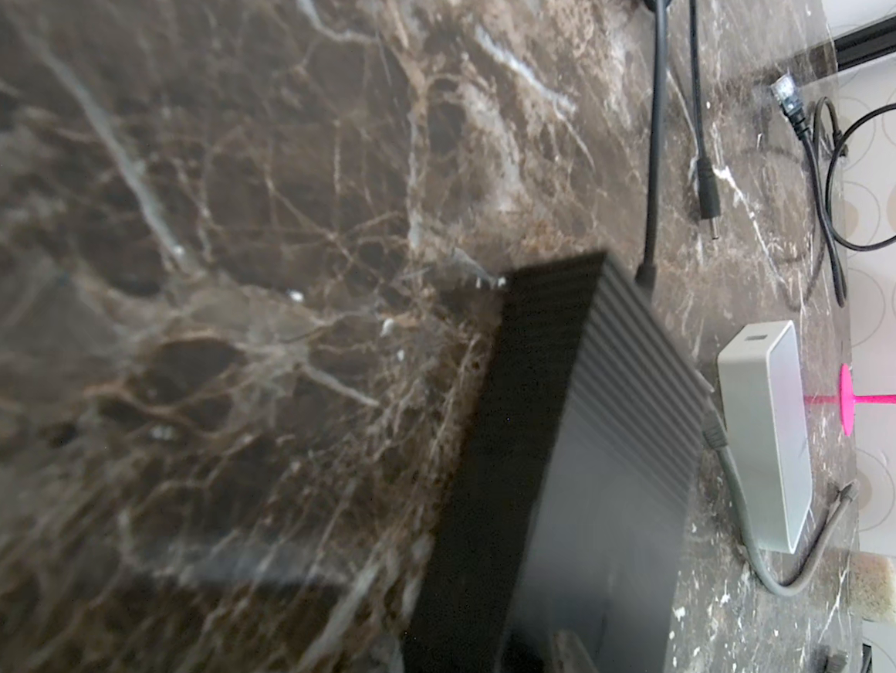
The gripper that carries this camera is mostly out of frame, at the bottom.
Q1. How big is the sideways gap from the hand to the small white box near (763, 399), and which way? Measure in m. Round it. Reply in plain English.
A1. 0.14 meters right.

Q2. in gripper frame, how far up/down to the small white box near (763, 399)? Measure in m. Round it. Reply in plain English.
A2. Move the gripper 0.04 meters down.

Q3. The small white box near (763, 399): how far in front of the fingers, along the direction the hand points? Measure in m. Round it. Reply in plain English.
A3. Roughly 0.15 meters.

